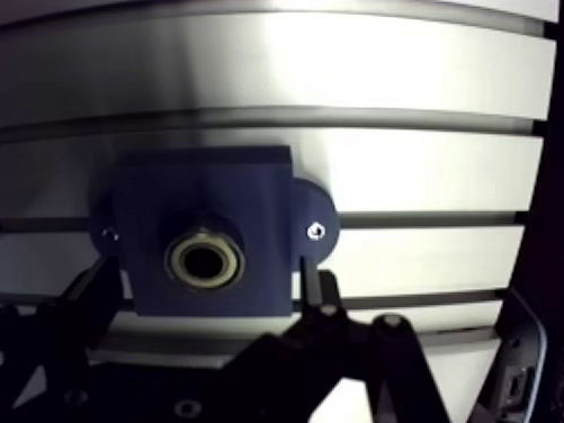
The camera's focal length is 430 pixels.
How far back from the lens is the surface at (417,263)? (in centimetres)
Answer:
21.6
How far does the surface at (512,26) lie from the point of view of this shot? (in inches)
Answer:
6.7
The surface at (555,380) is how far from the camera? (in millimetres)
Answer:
1535
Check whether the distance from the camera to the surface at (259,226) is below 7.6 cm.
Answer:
No.
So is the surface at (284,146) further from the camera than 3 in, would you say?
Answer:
Yes.
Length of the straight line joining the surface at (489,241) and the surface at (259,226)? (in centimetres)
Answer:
12.5
